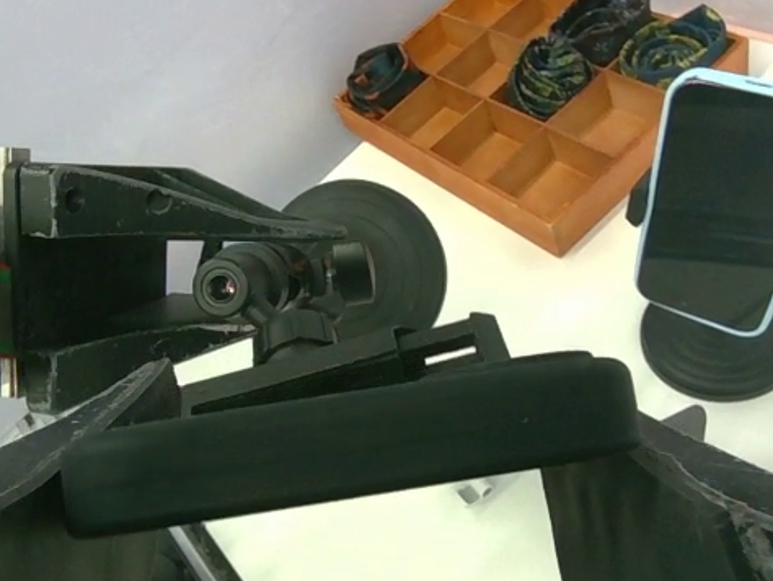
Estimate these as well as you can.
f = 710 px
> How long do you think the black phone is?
71 mm
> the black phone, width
12 mm
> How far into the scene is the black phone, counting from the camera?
85 mm
